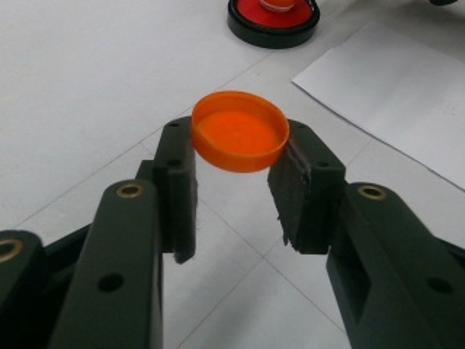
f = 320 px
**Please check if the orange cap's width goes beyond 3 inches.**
No

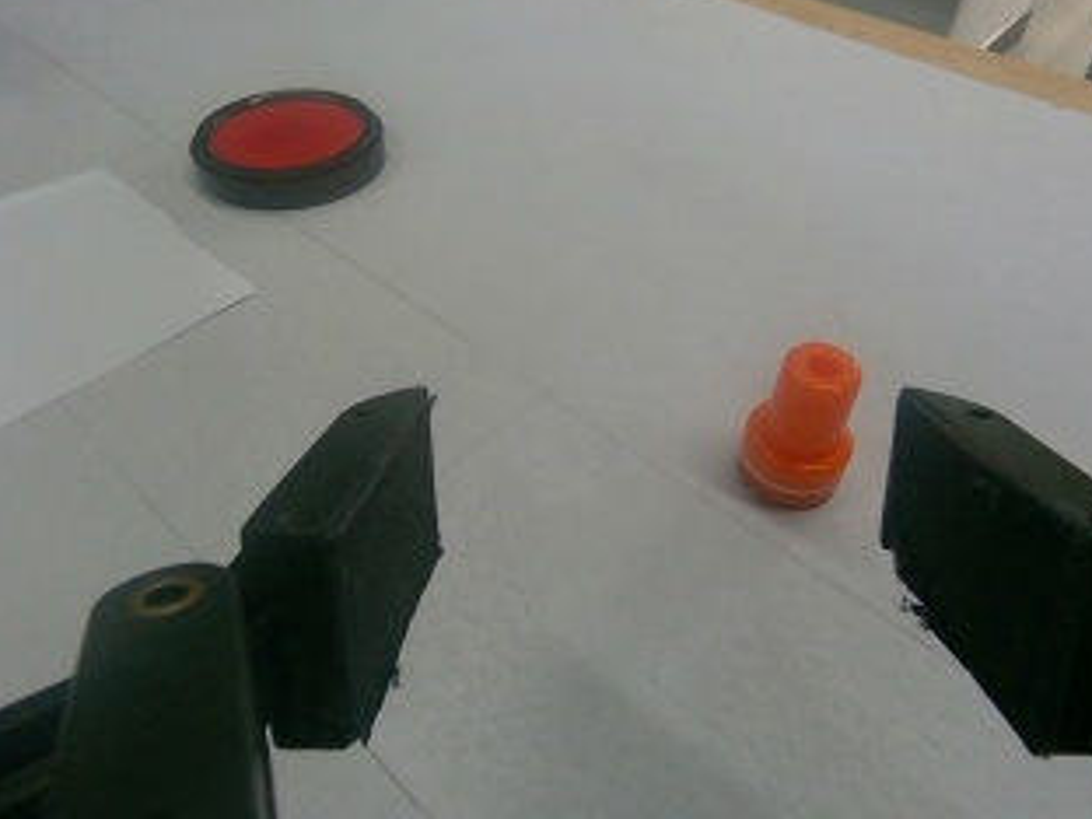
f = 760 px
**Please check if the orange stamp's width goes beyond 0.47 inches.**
Yes

